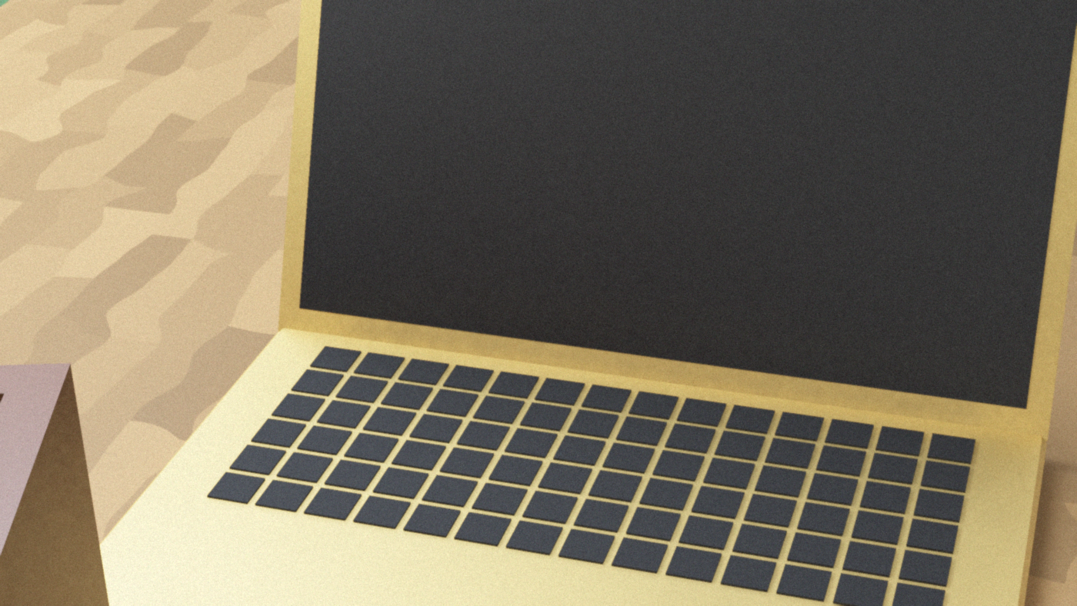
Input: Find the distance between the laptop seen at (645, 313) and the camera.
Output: It's roughly 761 mm from the lens.
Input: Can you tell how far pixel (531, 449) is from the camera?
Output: Its depth is about 720 mm.
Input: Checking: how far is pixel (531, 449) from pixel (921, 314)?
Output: I get 157 mm.
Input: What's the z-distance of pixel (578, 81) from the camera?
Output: I'd estimate 757 mm.
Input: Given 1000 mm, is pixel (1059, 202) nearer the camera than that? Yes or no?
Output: Yes
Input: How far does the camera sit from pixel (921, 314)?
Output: 730 mm.
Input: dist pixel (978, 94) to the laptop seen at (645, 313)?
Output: My estimate is 153 mm.
